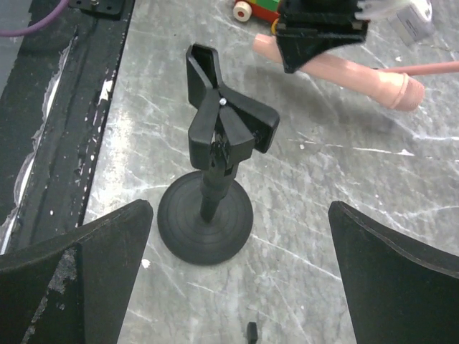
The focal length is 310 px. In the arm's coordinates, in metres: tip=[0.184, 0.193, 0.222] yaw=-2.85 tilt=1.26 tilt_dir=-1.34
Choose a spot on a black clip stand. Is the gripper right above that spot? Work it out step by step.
Black clip stand: pixel (204, 211)
Where the gripper would land: (207, 258)
Offset right in the image ≈ -0.007 m
Offset up in the image ≈ 0.045 m
Image right, in the arm's axes = (cos(yaw), sin(yaw)) = (cos(-2.85), sin(-2.85)) = (-0.958, -0.287)
Image up, in the arm's axes = (-sin(yaw), cos(yaw)) = (0.287, -0.958)
Move = offset right · image right + offset up · image up = -0.007 · (-0.958, -0.287) + 0.045 · (0.287, -0.958) = (0.020, -0.041) m
Target = tip + move = (0.184, 0.193) + (0.020, -0.041) = (0.204, 0.152) m
Length of the move = √(0.020² + (-0.041)²) = 0.046 m
Lined up (within 0.02 m)? 0.046 ≥ 0.02, so no
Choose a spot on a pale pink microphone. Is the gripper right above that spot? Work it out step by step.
Pale pink microphone: pixel (396, 91)
Where the gripper would land: (207, 258)
Offset right in the image ≈ 0.226 m
Offset up in the image ≈ 0.206 m
Image right, in the arm's axes = (cos(yaw), sin(yaw)) = (cos(-2.85), sin(-2.85)) = (-0.958, -0.287)
Image up, in the arm's axes = (-sin(yaw), cos(yaw)) = (0.287, -0.958)
Move = offset right · image right + offset up · image up = 0.226 · (-0.958, -0.287) + 0.206 · (0.287, -0.958) = (-0.157, -0.262) m
Target = tip + move = (0.184, 0.193) + (-0.157, -0.262) = (0.027, -0.069) m
Length of the move = √((-0.157)² + (-0.262)²) = 0.305 m
Lined up (within 0.02 m)? 0.305 ≥ 0.02, so no
